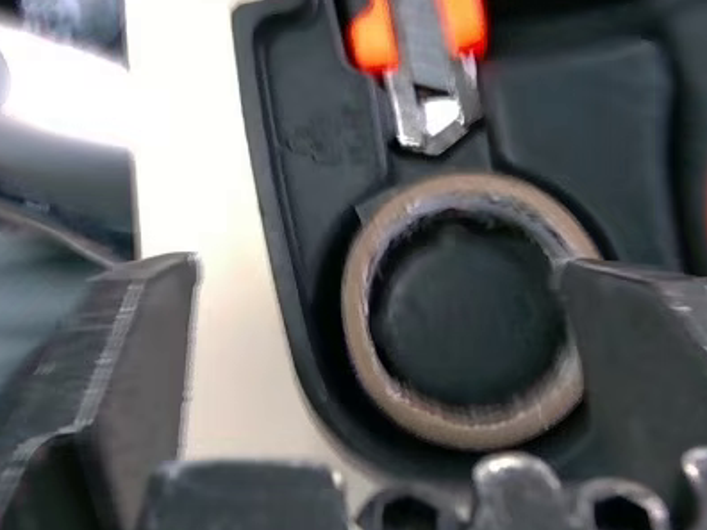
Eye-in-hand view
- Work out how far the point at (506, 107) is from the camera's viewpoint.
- 145 mm
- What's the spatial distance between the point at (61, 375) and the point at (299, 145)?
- 95 mm
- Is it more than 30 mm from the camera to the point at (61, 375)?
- Yes
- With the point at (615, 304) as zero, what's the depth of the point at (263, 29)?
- 68 mm
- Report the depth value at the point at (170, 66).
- 175 mm
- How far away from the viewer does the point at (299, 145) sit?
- 152 mm
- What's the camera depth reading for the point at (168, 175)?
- 166 mm
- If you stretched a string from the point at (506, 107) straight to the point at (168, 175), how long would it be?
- 79 mm
